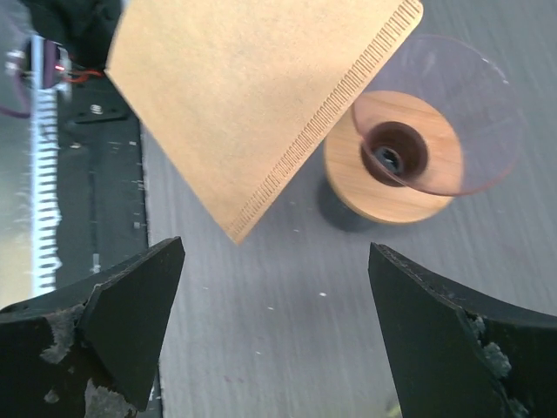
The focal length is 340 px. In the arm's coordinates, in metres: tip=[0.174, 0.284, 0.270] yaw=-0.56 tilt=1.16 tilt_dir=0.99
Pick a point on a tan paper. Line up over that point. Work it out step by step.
Tan paper: pixel (238, 84)
Going straight down, the gripper lands at: (261, 285)
Gap right in the picture: about -0.017 m
Gap up in the picture: about 0.060 m
Picture right, in the arm's axes = (cos(yaw), sin(yaw)) = (cos(-0.56), sin(-0.56)) = (0.847, -0.531)
Picture up, in the arm's axes = (-sin(yaw), cos(yaw)) = (0.531, 0.847)
Move = gap right * picture right + gap up * picture up = -0.017 * (0.847, -0.531) + 0.060 * (0.531, 0.847) = (0.017, 0.060) m
Target = tip + move = (0.174, 0.284) + (0.017, 0.060) = (0.191, 0.344) m
Distance to move = sqrt(0.017^2 + 0.060^2) = 0.062 m
Lined up before moving (within 0.02 m)? 0.062 >= 0.02, so no
